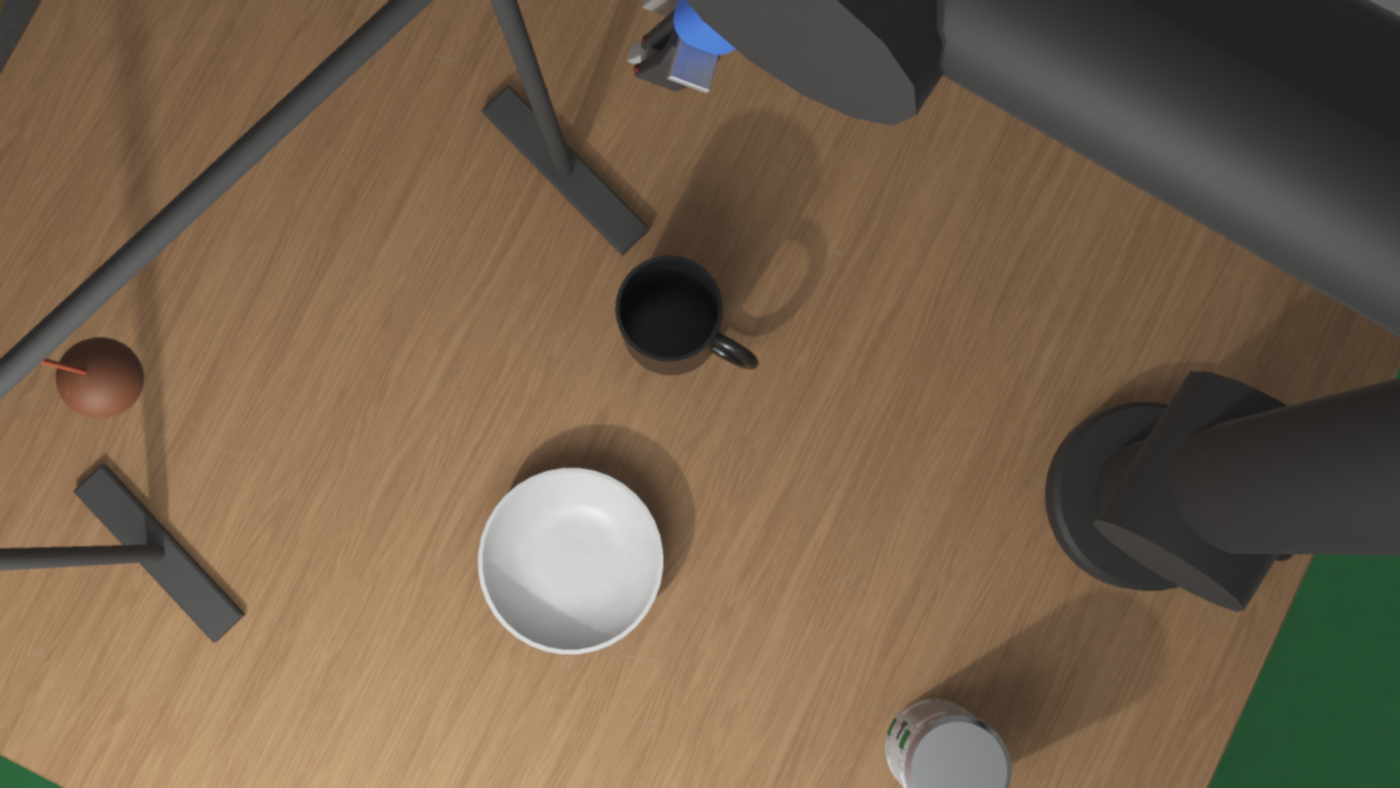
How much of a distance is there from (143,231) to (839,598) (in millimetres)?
616

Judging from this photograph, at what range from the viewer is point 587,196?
1.12 meters

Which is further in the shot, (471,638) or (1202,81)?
(471,638)

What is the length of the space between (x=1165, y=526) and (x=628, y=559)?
40.3cm

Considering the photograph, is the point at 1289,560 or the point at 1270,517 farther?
the point at 1289,560

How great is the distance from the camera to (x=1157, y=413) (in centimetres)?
108.2

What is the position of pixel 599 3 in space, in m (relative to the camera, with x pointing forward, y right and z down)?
(1.147, -0.080, -0.312)

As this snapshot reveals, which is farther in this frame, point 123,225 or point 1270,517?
point 123,225

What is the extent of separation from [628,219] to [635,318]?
0.254 feet

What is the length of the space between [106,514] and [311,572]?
0.16m

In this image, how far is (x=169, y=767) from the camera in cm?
108.9

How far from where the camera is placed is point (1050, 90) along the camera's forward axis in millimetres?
461

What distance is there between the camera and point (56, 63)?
3.744ft

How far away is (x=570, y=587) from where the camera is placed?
3.606ft

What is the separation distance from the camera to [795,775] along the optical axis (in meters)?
1.09

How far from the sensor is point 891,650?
1.10 metres

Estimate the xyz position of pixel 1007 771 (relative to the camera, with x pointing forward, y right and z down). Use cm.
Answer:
(98.3, 21.1, 25.9)
